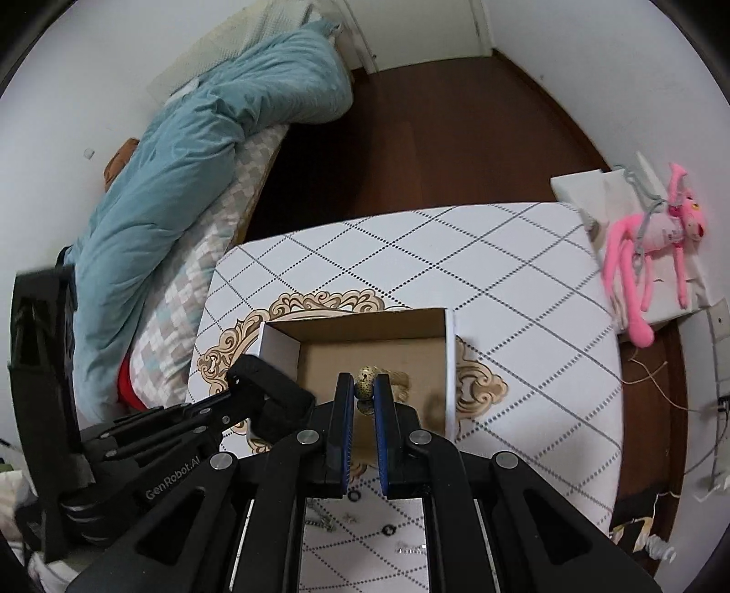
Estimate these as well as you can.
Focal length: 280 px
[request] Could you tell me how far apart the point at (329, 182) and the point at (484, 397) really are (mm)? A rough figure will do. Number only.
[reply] 1111
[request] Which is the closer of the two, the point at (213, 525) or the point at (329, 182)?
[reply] point at (213, 525)
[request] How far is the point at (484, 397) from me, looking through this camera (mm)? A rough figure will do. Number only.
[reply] 239
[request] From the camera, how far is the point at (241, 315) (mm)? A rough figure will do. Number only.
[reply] 381
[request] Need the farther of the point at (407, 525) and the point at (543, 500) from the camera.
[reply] point at (407, 525)
